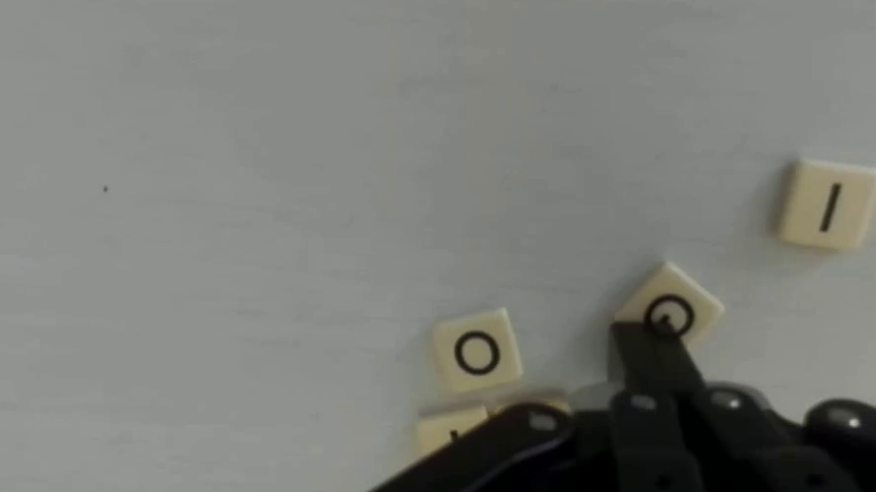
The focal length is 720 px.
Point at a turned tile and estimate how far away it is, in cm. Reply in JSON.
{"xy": [679, 297], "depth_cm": 16.9}
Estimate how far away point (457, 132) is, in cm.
15.7
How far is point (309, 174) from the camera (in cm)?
16.1
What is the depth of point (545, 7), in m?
0.148
